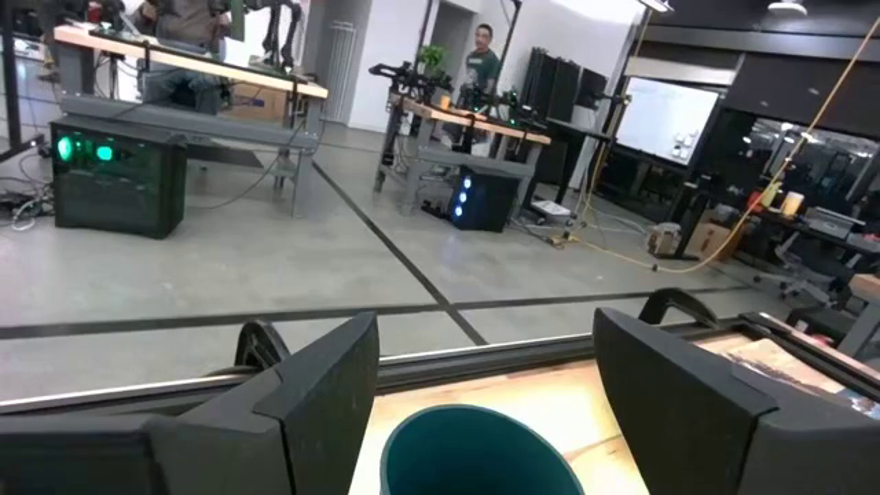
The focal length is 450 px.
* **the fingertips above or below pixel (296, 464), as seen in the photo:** above
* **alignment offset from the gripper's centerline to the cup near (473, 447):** right by 0.1 in; down by 3.7 in
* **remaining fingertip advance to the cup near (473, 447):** 2.4 in
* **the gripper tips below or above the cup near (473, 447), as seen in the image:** above
